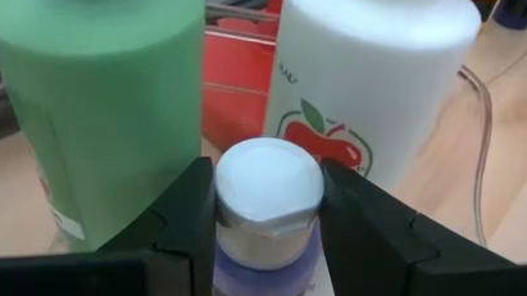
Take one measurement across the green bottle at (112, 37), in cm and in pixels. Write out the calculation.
True size ≈ 4.6 cm
Opposite edges: (3, 74), (204, 7)
Size in pixels = √((204 − 3)² + (74 − 7)²) = 212 px
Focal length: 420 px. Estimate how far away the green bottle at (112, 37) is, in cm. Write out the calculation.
Depth = focal length × true size / size in pixels = 420 × 4.6 / 212 = 9.1 cm
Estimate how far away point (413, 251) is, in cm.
6.1
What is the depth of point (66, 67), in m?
0.08
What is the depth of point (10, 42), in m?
0.08
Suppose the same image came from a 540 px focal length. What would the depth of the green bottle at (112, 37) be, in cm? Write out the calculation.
Depth = focal length × true size / size in pixels = 540 × 4.6 / 212 = 11.7 cm
